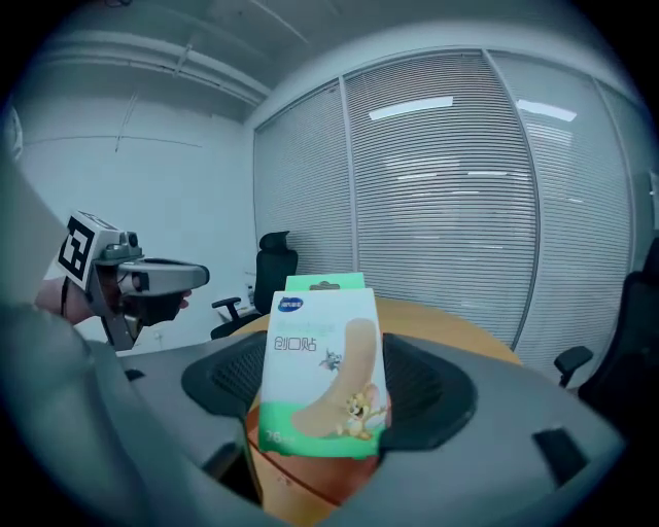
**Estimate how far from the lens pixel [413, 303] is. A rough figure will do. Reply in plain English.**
From the lens, pixel [413, 303] is about 77 centimeters away.

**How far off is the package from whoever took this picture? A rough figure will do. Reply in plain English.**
In camera coordinates, the package has a depth of 8 centimeters.

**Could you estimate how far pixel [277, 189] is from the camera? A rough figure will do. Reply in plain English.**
The distance from the camera to pixel [277, 189] comes out to 132 centimeters.

